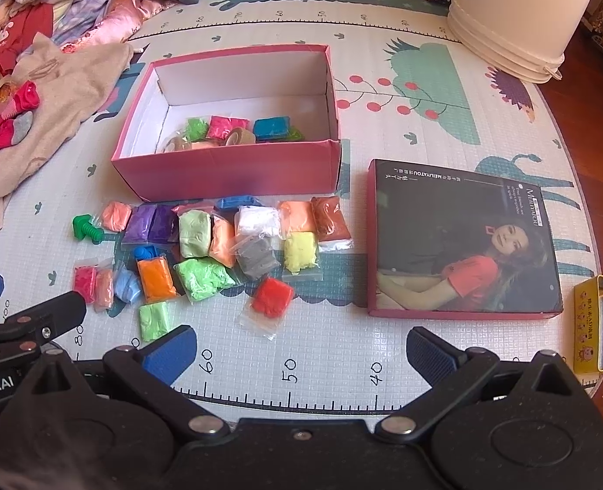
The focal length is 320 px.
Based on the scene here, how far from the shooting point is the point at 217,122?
0.46 m

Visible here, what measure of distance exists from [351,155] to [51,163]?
0.57 m

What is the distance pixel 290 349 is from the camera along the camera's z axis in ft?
1.20

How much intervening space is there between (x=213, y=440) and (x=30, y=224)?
0.62 m

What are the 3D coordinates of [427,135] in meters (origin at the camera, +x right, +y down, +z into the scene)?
(0.206, -0.180, 0.486)

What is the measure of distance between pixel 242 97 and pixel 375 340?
43.9cm

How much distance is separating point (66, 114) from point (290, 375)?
64.6cm

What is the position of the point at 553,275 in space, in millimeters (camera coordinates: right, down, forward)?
(356, 40, 357)

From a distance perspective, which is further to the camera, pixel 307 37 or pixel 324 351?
pixel 307 37

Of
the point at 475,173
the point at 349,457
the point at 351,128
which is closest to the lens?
the point at 349,457

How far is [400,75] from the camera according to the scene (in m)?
0.54

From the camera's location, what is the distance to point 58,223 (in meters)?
0.44

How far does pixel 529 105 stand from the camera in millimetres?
530

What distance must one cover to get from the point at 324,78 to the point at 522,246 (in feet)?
1.29

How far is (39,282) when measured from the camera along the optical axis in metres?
0.40

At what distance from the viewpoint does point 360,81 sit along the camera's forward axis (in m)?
0.53

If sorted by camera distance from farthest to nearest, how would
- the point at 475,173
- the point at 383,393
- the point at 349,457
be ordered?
the point at 475,173
the point at 383,393
the point at 349,457

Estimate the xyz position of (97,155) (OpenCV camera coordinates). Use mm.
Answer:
(-368, -165, 488)

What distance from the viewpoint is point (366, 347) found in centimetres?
36.6

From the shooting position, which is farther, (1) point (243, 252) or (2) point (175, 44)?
(2) point (175, 44)

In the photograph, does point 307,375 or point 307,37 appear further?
point 307,37

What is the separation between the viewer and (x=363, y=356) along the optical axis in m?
0.36

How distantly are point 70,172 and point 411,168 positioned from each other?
1.902 ft
